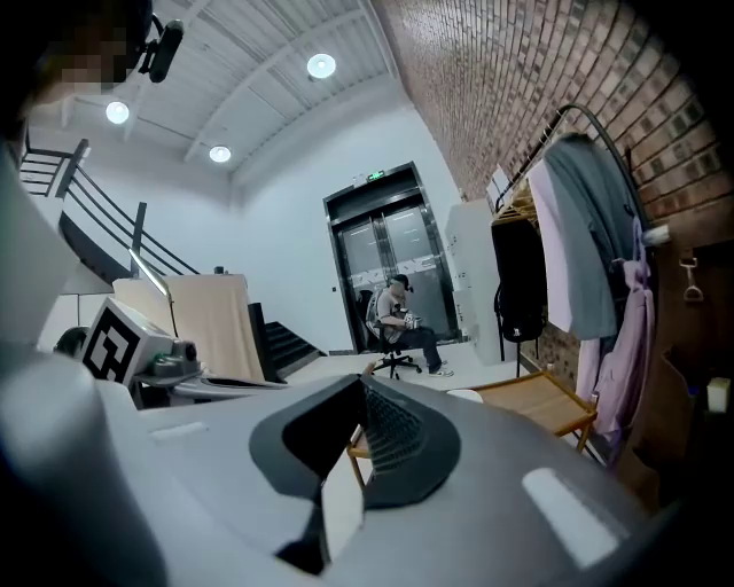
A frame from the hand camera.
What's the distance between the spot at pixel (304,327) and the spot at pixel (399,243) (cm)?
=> 266.5cm
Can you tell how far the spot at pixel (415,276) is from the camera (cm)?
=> 304.4cm
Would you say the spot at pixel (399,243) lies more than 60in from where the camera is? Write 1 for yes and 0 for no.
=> 1
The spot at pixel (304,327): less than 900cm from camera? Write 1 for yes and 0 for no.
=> 1
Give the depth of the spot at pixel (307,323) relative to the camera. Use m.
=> 3.661m
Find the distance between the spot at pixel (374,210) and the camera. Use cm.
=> 312.3cm
